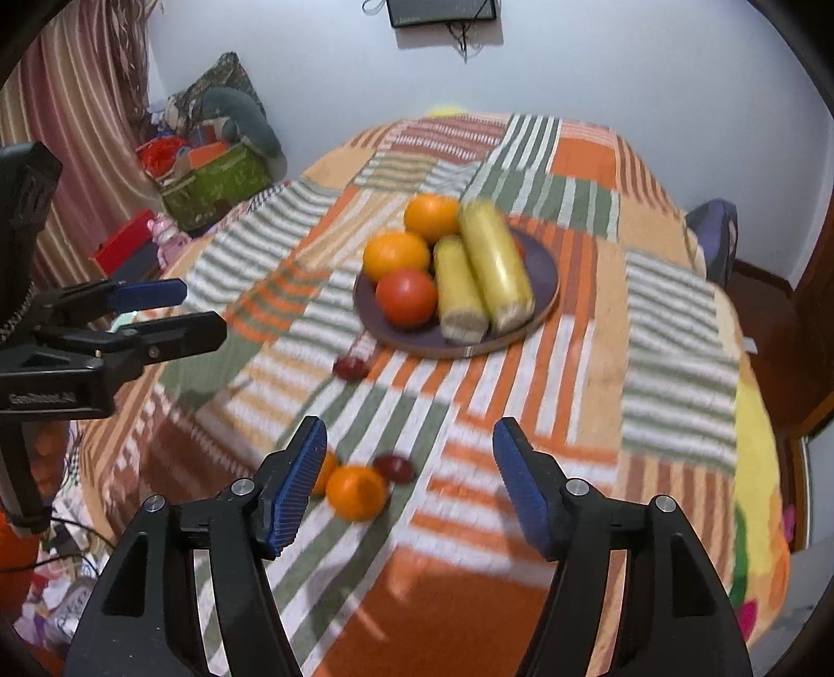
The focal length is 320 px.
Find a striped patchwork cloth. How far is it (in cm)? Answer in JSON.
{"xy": [635, 384], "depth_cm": 20.0}
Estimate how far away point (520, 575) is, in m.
0.130
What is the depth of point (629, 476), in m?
0.155
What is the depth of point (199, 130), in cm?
101.8
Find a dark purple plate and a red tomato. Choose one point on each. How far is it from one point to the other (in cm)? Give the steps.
Dark purple plate: pixel (424, 341), depth ≈ 25.1 cm
Red tomato: pixel (406, 295), depth ≈ 24.5 cm
Gap in the image plane ≈ 3.8 cm
Depth gap = 25.1 − 24.5 = 0.6 cm
Straight-line distance = √(gap in the image plane² + depth gap²) = √(3.8² + 0.6²) = 3.8 cm
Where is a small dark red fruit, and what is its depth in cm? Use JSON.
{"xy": [392, 466], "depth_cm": 17.7}
